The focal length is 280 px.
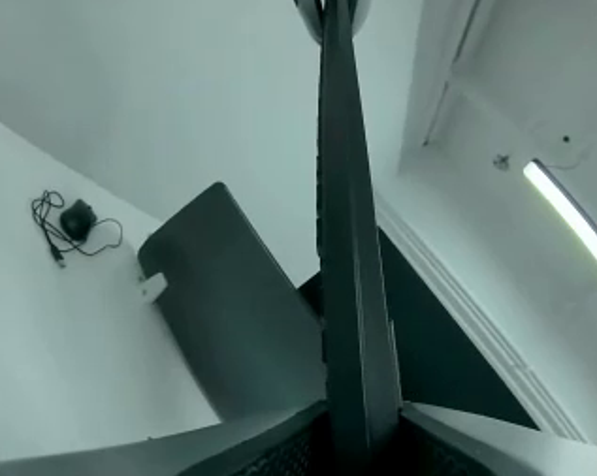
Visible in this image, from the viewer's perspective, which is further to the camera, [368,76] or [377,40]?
[368,76]

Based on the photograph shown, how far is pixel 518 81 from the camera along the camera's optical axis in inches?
78.52

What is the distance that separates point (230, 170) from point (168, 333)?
1.496 m

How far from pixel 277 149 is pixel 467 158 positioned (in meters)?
2.550

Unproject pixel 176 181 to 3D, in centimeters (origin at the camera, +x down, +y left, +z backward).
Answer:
(-32.9, 72.2, -168.3)

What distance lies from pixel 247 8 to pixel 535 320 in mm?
3816

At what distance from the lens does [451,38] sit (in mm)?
2052

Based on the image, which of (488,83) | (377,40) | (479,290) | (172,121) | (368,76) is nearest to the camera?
(172,121)

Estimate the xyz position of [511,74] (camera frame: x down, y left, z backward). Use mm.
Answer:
(-1647, -1921, -2032)

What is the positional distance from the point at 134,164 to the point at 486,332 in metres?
3.390

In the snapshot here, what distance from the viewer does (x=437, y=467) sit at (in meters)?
0.064

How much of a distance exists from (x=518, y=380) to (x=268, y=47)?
3693 mm

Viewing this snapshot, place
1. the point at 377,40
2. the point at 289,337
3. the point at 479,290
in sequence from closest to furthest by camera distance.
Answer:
the point at 289,337 → the point at 377,40 → the point at 479,290

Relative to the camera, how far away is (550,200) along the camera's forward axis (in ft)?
5.859

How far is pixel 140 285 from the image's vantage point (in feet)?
1.882

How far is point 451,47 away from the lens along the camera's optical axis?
7.051ft

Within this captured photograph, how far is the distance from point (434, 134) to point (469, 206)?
110.7 centimetres

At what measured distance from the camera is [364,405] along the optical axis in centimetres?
8.8

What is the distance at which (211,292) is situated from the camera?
0.536m

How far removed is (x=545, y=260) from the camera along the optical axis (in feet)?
8.665

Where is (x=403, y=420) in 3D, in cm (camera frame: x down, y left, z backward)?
(6.5, -3.4, -8.4)

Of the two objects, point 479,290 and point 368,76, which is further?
point 479,290

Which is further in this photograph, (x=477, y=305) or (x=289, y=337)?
(x=477, y=305)
